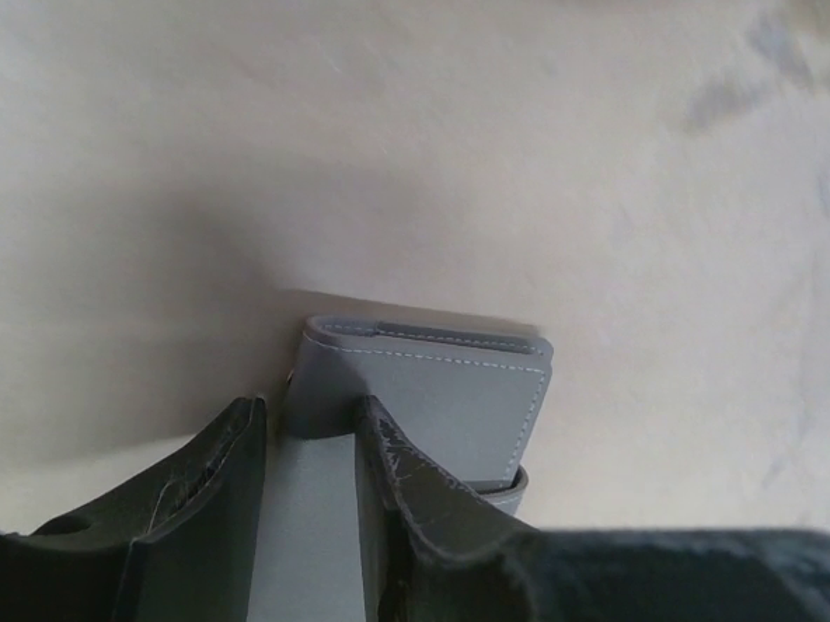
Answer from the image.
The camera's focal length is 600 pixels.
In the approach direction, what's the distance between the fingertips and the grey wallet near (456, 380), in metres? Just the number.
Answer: 0.009
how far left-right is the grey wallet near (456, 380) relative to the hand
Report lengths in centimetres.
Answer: right: 3.8
